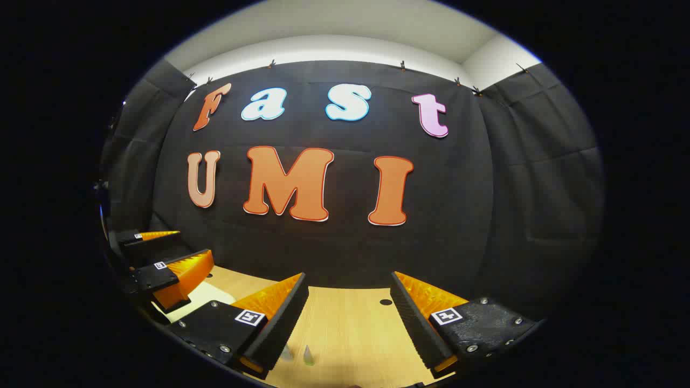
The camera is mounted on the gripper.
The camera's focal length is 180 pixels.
(1) Between the point at [349, 255] and the wooden table seen at [350, 328], what's the distance, in cm? No need to be exact.
Solution: approximately 35 cm
(2) Is the wooden table seen at [350, 328] nearer to the point the photo was taken from than the point at [282, 234]?
Solution: yes
(3) How far back from the lens is the point at [367, 174], in cm? No need to be exact.
Solution: approximately 66 cm
